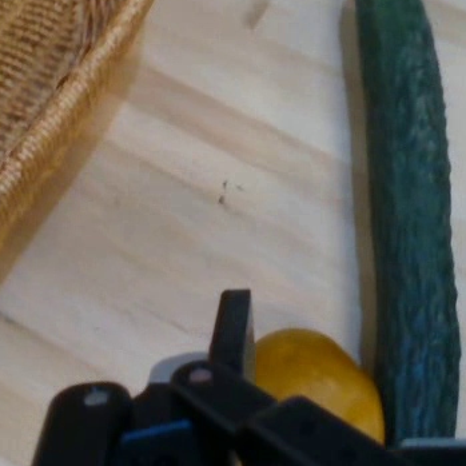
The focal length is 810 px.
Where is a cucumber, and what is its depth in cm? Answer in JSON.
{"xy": [418, 345], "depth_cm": 33.0}
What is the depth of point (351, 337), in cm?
35.6
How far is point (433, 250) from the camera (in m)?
0.35
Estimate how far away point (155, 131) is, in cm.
40.3
